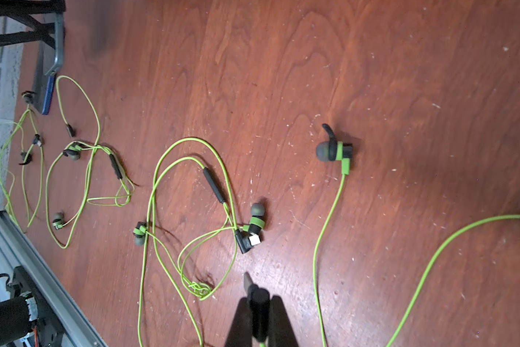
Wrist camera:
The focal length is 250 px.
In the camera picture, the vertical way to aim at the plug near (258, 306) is up.
